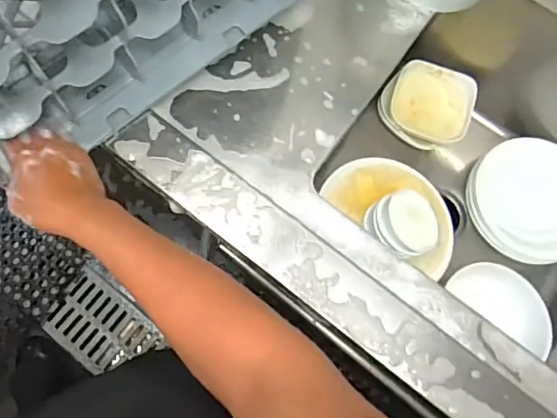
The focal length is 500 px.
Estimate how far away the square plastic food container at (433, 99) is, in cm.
99.1
